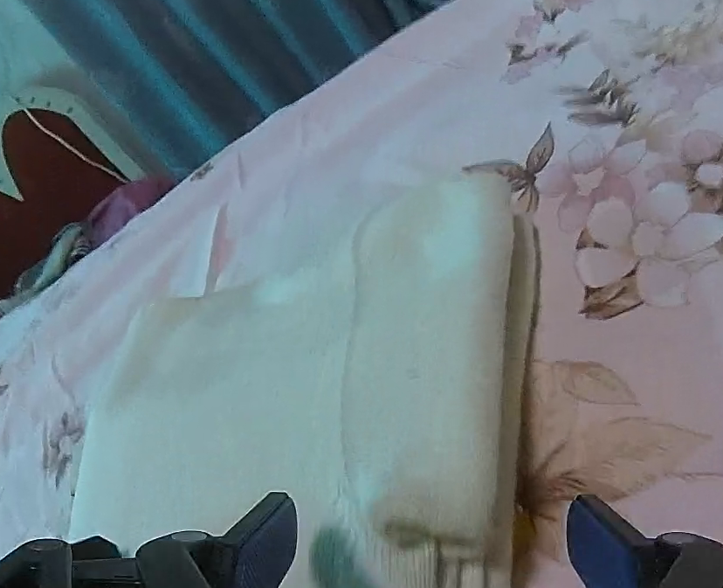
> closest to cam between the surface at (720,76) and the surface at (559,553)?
The surface at (559,553)
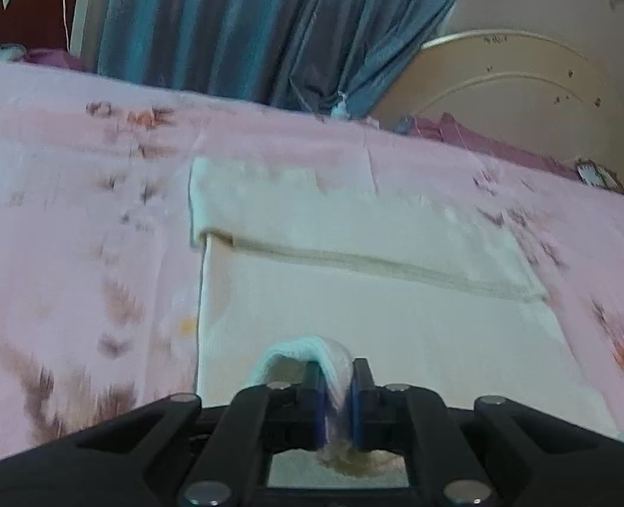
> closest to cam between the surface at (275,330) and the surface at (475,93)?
The surface at (275,330)
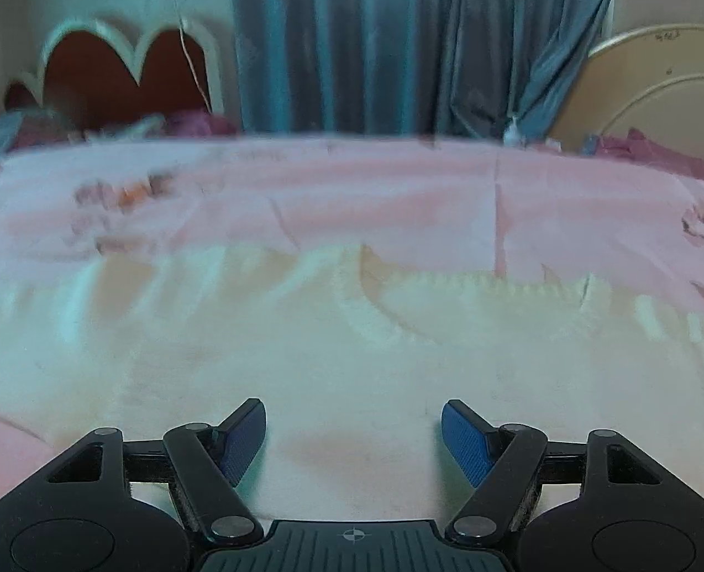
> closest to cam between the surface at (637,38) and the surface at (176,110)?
The surface at (637,38)
